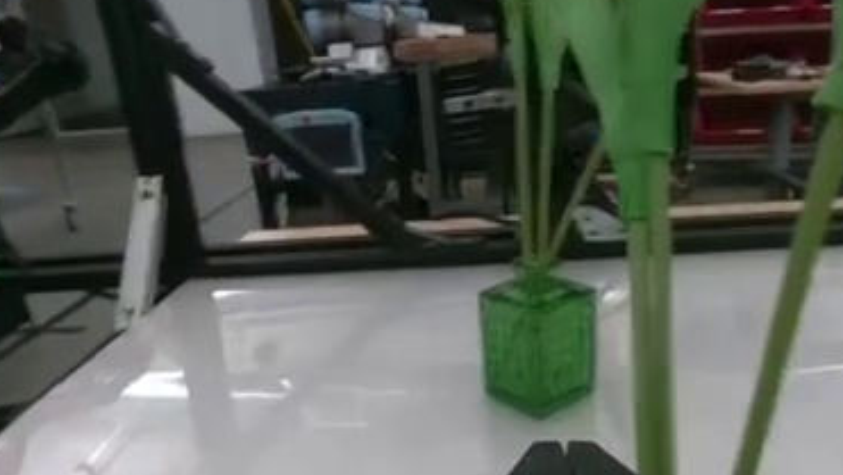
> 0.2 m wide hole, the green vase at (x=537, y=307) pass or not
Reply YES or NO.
YES
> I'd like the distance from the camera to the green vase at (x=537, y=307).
43.0 cm
